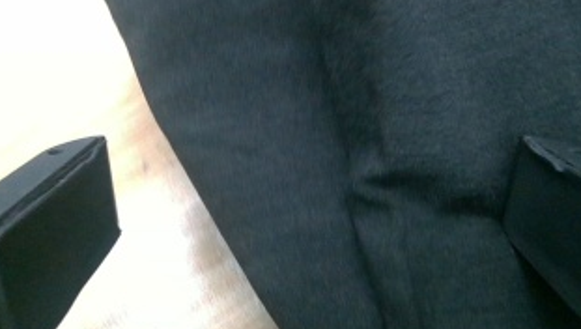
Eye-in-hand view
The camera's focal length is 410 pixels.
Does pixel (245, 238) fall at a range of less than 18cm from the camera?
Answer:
Yes
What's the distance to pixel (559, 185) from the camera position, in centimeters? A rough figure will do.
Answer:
Pixel (559, 185) appears at a camera distance of 8cm.
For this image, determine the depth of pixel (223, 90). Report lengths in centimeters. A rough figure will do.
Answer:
From the lens, pixel (223, 90) is about 11cm away.
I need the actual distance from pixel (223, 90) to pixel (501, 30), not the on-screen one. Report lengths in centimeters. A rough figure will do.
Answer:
Measured point to point, pixel (223, 90) and pixel (501, 30) are 7cm apart.
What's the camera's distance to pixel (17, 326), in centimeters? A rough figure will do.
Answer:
The distance between the lens and pixel (17, 326) is 6cm.
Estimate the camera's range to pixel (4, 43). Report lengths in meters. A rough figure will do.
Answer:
From the viewpoint of this photo, pixel (4, 43) is 0.16m away.
